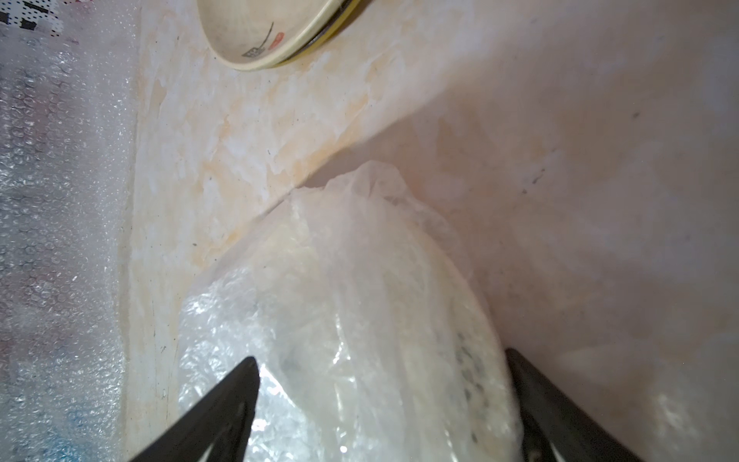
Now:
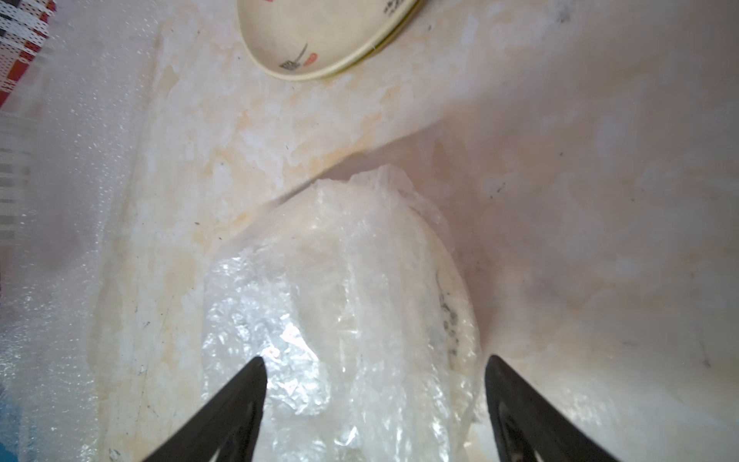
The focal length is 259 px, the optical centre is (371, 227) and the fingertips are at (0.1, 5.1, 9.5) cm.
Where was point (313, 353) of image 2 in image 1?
[299, 411]
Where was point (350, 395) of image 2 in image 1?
out of view
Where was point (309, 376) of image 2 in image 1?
[296, 440]
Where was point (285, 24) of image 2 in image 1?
[244, 3]
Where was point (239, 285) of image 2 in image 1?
[214, 325]
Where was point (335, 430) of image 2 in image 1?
out of view
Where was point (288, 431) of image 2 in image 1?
out of view
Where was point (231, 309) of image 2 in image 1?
[207, 354]
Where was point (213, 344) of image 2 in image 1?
[189, 397]
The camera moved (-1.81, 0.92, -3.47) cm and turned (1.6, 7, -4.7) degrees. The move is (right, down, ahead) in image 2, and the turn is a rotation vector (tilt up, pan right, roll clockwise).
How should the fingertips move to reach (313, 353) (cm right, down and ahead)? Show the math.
Same point in image 1: (299, 411)
Lens distortion: small
With the camera's turn undone = (299, 411) rotated by (-1.6, -7, 4.7) degrees = (245, 423)
Parallax in y = 423 - 353 = 70 px
Pixels from centre = 423 - 227 = 196 px
Depth = (focal length · move down - pixels from centre · move ahead) / parallax = (259 · 0.92 - 196 · (-3.47)) / 70 = (238.28 - (-680.12)) / 70 = 918.4 / 70 = 13.1 cm
Right of the camera ≈ -2.9 cm
Down from the camera ≈ 6.0 cm
Offset = (right, down, depth) - fingertips = (-2.9, 6.0, 13.1) - (0.1, 5.1, 9.5) = (-3.0, 0.9, 3.6) cm
Is that point where the fingertips would close? no
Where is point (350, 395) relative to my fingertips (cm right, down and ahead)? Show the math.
Same point in image 1: out of view, so can't triangulate
Depth by eye ≈ 12.8 cm
Right of the camera ≈ -1.0 cm
Down from the camera ≈ 7.8 cm
Offset = (right, down, depth) - fingertips = (-1.0, 7.8, 12.8) - (0.1, 5.1, 9.5) = (-1.1, 2.7, 3.3) cm
Is that point where the fingertips would close? no
